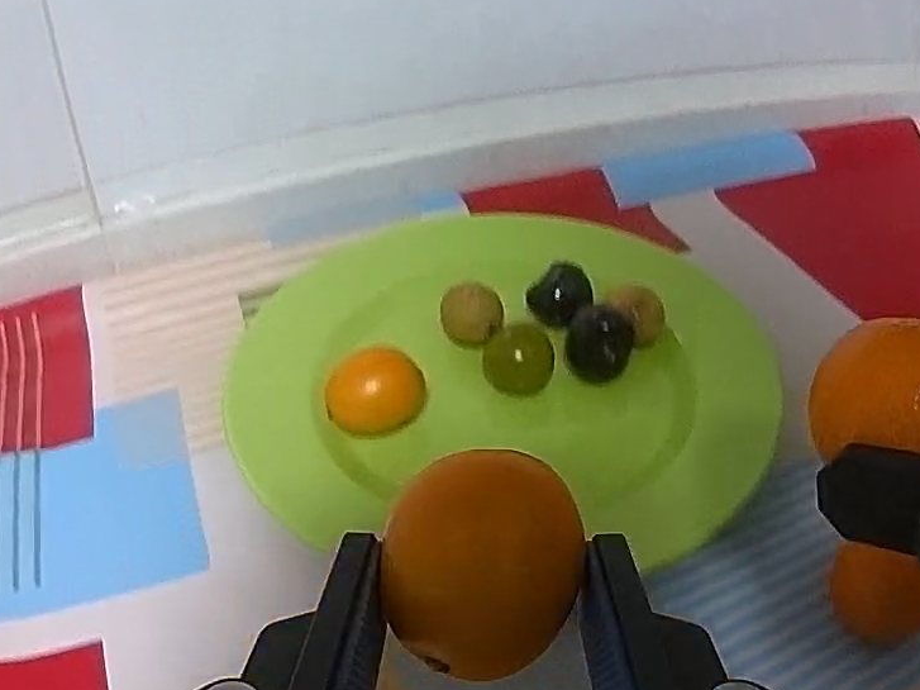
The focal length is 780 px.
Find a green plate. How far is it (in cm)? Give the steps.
Location: (663, 450)
Opposite edges: (230, 367), (781, 406)
Apparent size = sqrt((781 - 230)^2 + (406 - 367)^2) = 552 px
Physical size ≈ 22.0 cm
Depth = focal length * physical size / apparent size = 780 * 22.0 / 552 = 31.1 cm
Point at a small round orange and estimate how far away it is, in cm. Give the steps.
Location: (375, 393)
Opposite edges: (326, 407), (422, 375)
Apparent size = sqrt((422 - 326)^2 + (407 - 375)^2) = 101 px
Physical size ≈ 3.8 cm
Depth = focal length * physical size / apparent size = 780 * 3.8 / 101 = 29.3 cm
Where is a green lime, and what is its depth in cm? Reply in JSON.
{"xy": [515, 352], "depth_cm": 30.3}
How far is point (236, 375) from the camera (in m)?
0.301
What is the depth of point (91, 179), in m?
0.350
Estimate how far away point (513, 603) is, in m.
0.105
